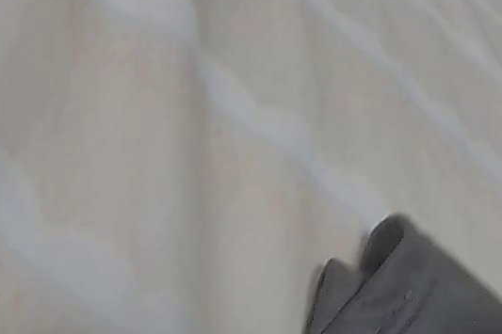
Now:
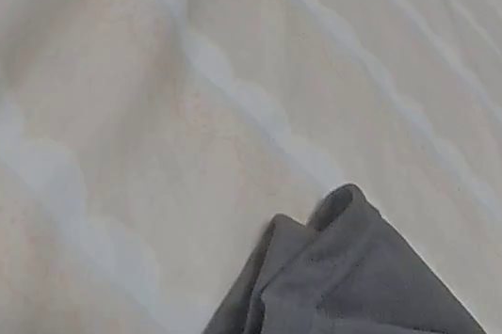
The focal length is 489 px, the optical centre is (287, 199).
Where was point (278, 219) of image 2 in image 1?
[329, 266]
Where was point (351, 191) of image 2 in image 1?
[401, 222]
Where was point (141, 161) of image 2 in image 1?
[167, 220]
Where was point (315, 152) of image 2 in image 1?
[353, 180]
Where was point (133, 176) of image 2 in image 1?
[159, 239]
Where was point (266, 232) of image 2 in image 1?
[317, 283]
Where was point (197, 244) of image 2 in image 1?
[240, 308]
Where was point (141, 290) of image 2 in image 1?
out of view
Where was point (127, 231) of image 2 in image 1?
[160, 306]
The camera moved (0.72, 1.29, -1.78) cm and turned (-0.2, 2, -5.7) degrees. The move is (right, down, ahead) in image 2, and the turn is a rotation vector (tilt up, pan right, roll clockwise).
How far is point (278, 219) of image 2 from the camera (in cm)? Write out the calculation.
In image 1: (329, 266)
Lens distortion: small
Without the rotation = (329, 266) rotated by (0.2, -2, 5.7) degrees = (305, 267)
Parallax in y = 267 - 219 = 48 px
Pixels from centre = 267 - 199 = 68 px
Depth = (focal length * move down - pixels from centre * move ahead) / parallax = (489 * 1.29 - 68 * (-1.78)) / 48 = (630.81 - (-121.04)) / 48 = 751.85 / 48 = 15.7 cm
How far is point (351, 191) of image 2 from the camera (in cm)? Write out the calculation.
In image 1: (401, 222)
Lens distortion: small
Without the rotation = (401, 222) rotated by (0.2, -2, 5.7) degrees = (380, 230)
Parallax in y = 230 - 191 = 39 px
Pixels from centre = 230 - 199 = 31 px
Depth = (focal length * move down - pixels from centre * move ahead) / parallax = (489 * 1.29 - 31 * (-1.78)) / 39 = (630.81 - (-55.18)) / 39 = 685.99 / 39 = 17.6 cm
